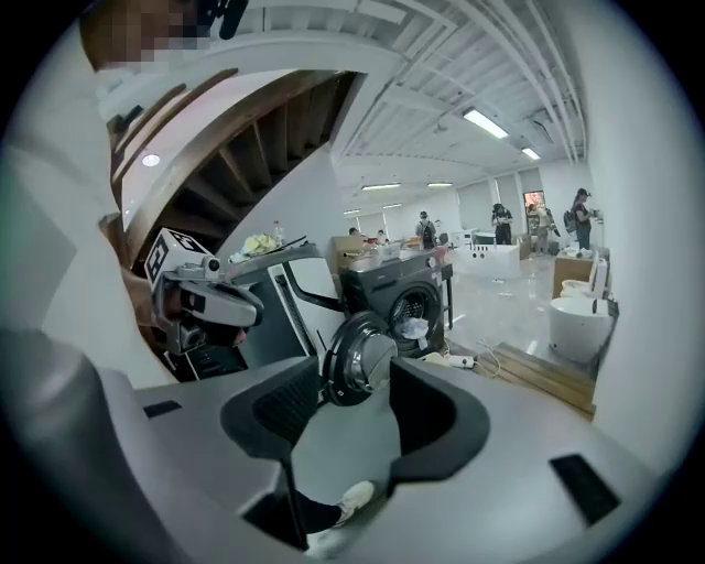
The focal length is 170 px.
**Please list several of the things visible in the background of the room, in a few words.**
People, ceiling lights, white tub-like fixture, cardboard box

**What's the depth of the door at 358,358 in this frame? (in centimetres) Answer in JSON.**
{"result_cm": 64.9}

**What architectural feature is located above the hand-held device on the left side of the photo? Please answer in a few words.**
A wooden staircase

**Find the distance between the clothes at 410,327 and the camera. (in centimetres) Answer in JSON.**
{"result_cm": 109.5}

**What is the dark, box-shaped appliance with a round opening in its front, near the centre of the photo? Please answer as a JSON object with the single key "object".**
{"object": "washing machine"}

